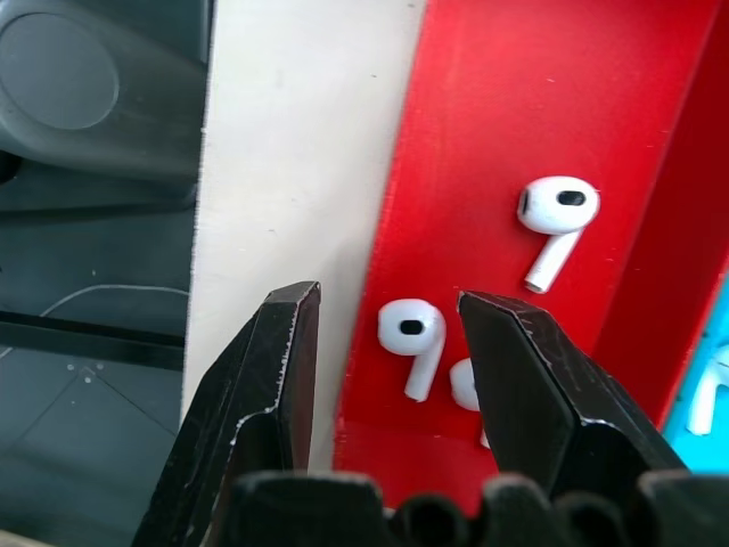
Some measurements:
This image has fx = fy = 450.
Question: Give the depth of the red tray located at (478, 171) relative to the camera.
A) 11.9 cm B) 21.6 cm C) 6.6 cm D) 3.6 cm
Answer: A) 11.9 cm

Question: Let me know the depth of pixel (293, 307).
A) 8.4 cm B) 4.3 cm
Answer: A) 8.4 cm

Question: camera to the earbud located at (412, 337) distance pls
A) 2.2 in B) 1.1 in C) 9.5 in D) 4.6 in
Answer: D) 4.6 in

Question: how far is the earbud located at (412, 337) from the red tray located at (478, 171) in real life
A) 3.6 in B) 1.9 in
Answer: B) 1.9 in

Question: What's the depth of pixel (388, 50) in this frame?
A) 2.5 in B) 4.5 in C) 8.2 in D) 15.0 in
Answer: B) 4.5 in

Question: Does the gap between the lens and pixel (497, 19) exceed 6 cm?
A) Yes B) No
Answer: A) Yes

